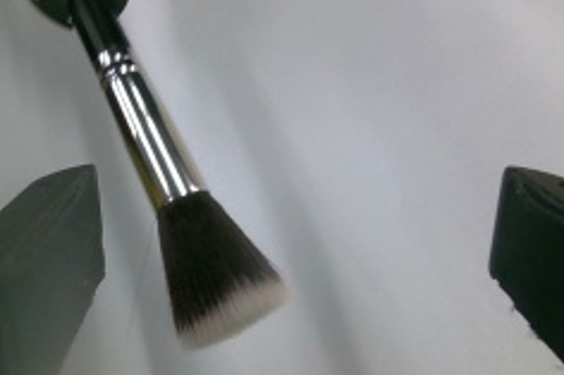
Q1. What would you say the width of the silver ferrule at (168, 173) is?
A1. 1.2cm

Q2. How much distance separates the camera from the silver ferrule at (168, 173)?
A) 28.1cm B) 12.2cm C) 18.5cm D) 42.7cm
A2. B

